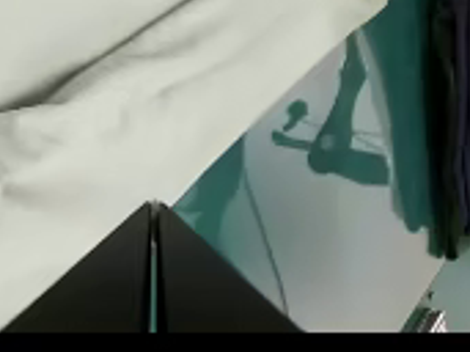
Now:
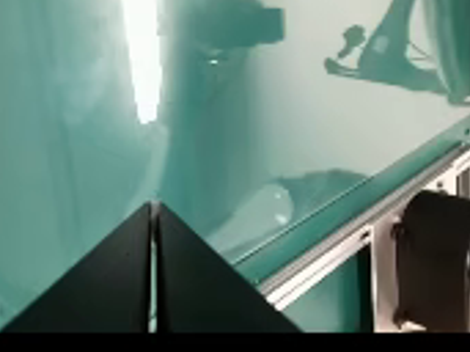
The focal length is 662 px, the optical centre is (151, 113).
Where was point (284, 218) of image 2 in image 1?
out of view
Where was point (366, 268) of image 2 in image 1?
out of view
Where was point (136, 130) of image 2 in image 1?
out of view
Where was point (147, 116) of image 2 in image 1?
out of view
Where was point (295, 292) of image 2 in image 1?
out of view
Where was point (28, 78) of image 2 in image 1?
out of view
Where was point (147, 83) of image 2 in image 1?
out of view
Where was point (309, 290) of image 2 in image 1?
out of view
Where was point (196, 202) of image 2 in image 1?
out of view
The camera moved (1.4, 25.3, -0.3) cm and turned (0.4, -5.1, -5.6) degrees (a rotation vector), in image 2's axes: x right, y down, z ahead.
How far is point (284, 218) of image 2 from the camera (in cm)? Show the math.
In image 1: out of view, so can't triangulate
Depth by eye ≈ 54.8 cm
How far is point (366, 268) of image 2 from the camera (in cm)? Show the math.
In image 1: out of view, so can't triangulate
Depth by eye ≈ 62.9 cm
